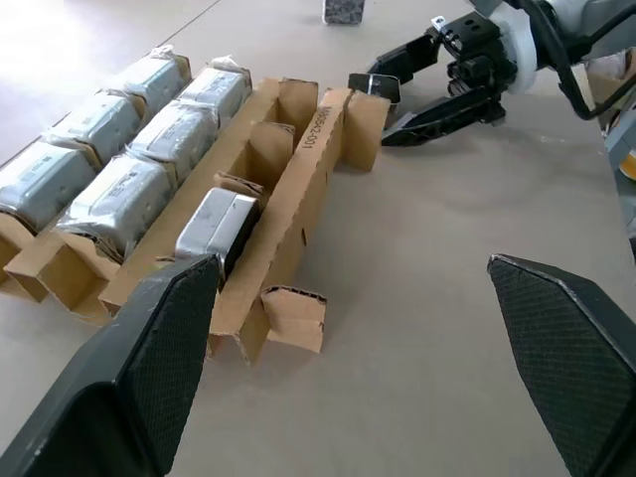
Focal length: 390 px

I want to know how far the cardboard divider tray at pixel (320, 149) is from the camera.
21.3 centimeters.
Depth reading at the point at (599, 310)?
6.7 centimeters.
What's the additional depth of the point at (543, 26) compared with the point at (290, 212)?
5.6 centimeters.
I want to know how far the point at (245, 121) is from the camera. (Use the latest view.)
23.1 centimeters.
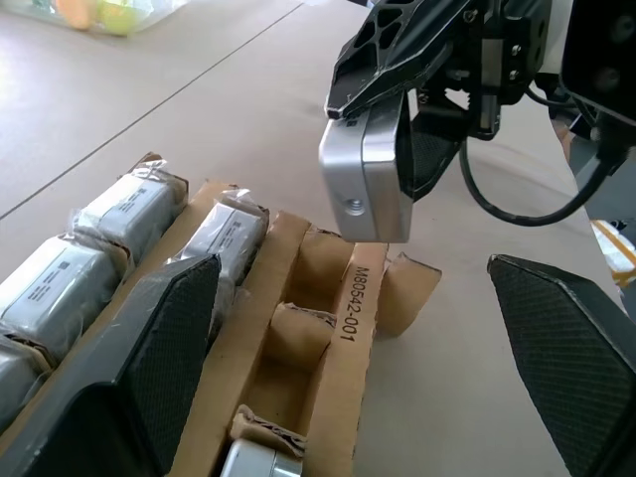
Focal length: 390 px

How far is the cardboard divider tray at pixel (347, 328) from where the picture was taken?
16.9 centimeters.
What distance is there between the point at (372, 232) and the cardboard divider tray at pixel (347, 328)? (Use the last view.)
5.7 centimeters.
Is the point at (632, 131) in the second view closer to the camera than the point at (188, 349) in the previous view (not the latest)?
Nope.
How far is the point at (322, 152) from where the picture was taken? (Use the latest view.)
11.4 centimeters.
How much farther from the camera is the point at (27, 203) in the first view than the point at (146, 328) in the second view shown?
10.4 centimeters.
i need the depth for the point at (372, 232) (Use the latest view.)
12.9 centimeters.
